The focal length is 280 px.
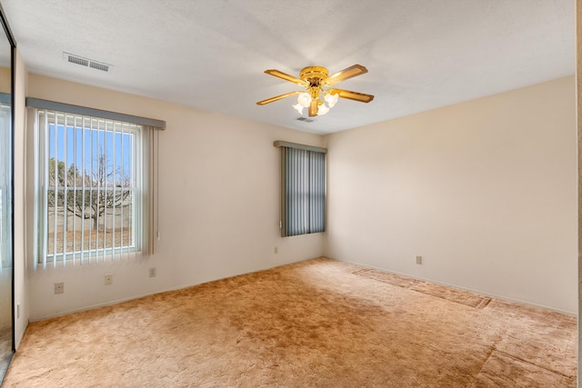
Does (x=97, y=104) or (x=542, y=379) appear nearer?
(x=542, y=379)

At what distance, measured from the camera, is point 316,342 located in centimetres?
243

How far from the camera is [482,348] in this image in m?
2.34

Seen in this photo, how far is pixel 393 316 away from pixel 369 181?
8.20ft

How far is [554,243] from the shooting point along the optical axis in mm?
3076

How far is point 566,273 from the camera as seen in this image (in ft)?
9.81

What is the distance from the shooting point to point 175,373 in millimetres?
2004

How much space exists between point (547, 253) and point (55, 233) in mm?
5387

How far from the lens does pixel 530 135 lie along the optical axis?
3213 mm

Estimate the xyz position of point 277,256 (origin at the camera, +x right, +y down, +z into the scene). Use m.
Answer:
(-0.24, 1.13, 4.96)

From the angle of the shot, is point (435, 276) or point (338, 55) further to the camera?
point (435, 276)

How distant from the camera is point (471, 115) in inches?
144

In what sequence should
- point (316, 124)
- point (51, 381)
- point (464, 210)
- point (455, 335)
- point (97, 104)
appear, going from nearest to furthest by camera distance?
point (51, 381) < point (455, 335) < point (97, 104) < point (464, 210) < point (316, 124)

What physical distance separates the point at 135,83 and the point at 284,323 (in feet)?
10.1

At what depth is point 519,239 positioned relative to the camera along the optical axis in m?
3.31

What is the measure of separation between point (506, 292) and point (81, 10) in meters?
5.04

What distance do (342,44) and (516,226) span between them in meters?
3.01

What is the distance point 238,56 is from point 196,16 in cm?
59

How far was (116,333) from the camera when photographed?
8.47ft

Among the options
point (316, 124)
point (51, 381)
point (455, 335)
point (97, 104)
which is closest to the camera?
point (51, 381)

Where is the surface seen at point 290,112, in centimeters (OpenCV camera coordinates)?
(-1, -124, 416)

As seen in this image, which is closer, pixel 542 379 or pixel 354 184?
pixel 542 379

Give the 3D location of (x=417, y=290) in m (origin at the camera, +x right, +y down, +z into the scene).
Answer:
(1.73, 1.31, 3.76)
